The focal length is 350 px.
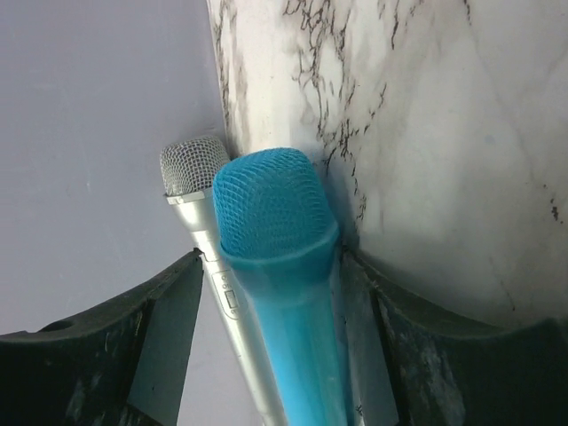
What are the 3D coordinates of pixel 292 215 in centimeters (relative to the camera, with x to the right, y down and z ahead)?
(0.2, 0.0, 12.8)

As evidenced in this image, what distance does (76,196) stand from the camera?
8.47 inches

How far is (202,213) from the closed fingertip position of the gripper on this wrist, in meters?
0.082

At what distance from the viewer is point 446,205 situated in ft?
0.326

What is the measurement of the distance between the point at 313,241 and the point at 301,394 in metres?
0.072

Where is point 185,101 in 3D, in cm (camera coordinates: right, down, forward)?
(-6.5, -7.3, 22.5)

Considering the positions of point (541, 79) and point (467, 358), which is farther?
point (541, 79)

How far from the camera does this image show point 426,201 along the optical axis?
0.105 m

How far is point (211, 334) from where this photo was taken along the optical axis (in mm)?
326

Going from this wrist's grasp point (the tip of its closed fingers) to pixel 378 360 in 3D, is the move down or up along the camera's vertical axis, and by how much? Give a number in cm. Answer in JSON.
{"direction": "down", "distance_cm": 1.8}

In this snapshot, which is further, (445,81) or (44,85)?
(44,85)

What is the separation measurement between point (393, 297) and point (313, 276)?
0.042 m

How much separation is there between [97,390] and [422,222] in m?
0.095

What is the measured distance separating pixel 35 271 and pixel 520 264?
259 millimetres

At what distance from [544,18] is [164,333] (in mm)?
115

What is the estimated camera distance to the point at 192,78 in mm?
221

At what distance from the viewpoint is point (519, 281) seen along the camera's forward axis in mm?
87

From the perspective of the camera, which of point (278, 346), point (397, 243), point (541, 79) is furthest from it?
point (278, 346)

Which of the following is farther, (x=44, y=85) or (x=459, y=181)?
(x=44, y=85)

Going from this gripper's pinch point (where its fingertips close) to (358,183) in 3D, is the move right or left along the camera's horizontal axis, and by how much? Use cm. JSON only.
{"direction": "right", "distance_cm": 3.3}

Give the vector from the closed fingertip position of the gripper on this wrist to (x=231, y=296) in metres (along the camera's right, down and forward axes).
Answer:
(-0.032, 0.036, 0.089)

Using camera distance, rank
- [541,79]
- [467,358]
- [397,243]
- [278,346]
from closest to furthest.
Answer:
[467,358] → [541,79] → [397,243] → [278,346]

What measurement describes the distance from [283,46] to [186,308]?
111 millimetres

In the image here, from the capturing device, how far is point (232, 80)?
0.655 feet

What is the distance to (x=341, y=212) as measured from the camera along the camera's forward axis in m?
0.146

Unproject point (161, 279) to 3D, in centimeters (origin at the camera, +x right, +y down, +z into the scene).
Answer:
(-4.0, 2.1, 11.2)

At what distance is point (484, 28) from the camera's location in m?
0.077
